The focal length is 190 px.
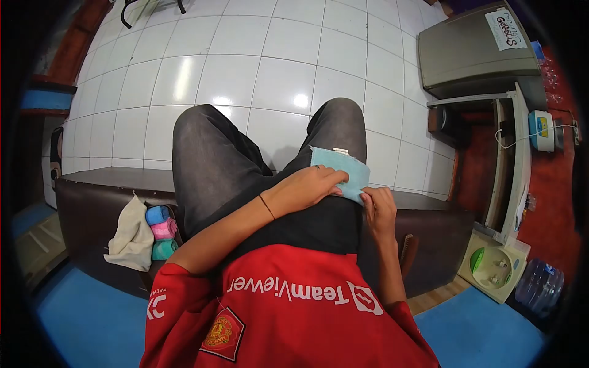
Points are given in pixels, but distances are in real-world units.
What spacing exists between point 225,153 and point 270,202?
6.61 inches

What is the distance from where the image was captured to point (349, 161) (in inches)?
14.67

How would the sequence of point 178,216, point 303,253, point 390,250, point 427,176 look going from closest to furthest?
1. point 303,253
2. point 390,250
3. point 178,216
4. point 427,176

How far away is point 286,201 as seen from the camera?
0.301 metres

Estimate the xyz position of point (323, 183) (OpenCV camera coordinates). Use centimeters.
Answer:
(4.0, -0.9, 30.6)

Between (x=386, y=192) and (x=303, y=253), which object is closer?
(x=303, y=253)

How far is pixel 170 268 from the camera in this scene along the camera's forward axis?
22.1 cm

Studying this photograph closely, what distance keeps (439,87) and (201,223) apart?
1459 millimetres

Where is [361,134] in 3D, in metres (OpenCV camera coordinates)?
(0.153, -0.134, 0.433)

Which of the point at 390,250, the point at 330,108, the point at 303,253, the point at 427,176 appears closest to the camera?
the point at 303,253

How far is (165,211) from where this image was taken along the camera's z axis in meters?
0.349

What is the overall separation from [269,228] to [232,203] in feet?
0.290

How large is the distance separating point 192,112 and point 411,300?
1.059 meters

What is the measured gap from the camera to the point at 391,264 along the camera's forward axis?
336mm

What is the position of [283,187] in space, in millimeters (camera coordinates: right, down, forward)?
(-25, -2, 310)

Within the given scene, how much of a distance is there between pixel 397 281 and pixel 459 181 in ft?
4.473

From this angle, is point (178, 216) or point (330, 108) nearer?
point (178, 216)

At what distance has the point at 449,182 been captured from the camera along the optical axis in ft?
4.061

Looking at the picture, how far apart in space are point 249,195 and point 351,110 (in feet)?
1.038

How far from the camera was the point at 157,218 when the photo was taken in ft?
1.065

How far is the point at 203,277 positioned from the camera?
25.5cm

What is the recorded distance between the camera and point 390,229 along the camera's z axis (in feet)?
1.104

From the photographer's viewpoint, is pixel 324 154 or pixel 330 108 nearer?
pixel 324 154
